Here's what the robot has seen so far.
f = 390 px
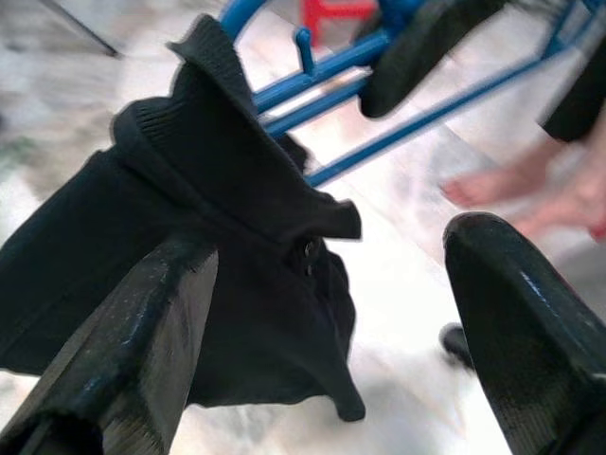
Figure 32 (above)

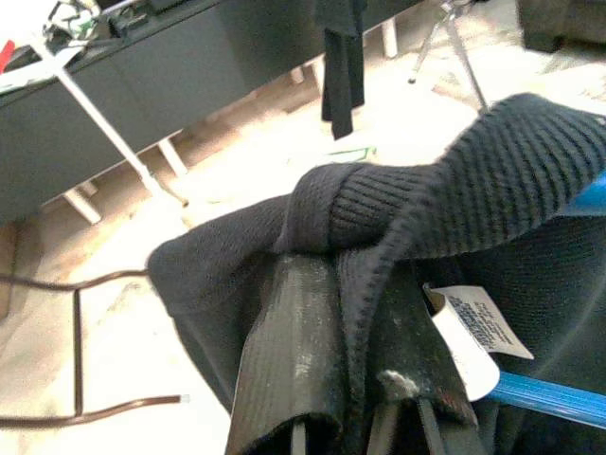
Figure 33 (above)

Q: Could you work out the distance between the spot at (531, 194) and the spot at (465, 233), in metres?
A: 0.014
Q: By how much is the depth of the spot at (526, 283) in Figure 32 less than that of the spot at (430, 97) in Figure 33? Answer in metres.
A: 1.247
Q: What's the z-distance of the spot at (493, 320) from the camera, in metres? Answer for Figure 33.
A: 0.106
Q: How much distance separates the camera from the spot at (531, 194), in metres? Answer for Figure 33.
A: 0.065
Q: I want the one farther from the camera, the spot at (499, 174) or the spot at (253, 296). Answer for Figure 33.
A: spot at (253, 296)
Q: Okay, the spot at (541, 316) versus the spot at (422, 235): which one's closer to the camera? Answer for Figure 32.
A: spot at (541, 316)
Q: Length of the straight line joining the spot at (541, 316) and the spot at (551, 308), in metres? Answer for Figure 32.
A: 0.002
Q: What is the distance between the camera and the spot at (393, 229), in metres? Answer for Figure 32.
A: 0.877
